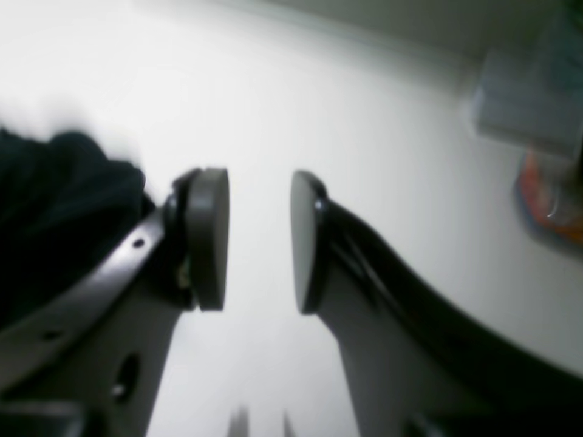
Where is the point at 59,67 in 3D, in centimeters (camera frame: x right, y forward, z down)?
(-31.3, 41.6, -20.4)

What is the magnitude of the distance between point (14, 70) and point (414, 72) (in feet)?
2.112

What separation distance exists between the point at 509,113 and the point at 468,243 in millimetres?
338

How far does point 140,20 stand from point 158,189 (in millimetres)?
415

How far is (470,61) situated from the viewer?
2.087 feet

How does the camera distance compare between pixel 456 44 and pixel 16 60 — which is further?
pixel 456 44

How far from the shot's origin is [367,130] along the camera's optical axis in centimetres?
51.2

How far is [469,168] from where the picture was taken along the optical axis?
519mm

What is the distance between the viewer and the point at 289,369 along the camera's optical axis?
25.0cm

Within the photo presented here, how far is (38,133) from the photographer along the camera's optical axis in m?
0.330

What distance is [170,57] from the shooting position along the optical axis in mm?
504

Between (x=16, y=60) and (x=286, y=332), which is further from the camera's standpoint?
(x=16, y=60)

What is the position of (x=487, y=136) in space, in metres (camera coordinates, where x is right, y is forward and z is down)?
(0.330, 0.605, -0.140)

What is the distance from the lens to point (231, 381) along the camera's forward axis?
232mm

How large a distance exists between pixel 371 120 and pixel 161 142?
0.323m

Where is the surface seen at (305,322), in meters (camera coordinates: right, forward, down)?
(0.011, 0.278, 0.086)

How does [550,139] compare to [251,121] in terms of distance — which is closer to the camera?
[251,121]

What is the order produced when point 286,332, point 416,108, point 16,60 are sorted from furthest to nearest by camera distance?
point 416,108
point 16,60
point 286,332

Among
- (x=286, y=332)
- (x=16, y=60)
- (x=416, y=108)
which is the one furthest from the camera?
(x=416, y=108)

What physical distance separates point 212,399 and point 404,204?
0.307 meters

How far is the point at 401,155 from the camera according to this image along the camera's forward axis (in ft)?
1.613

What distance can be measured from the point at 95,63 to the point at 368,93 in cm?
43.5

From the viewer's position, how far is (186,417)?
208mm
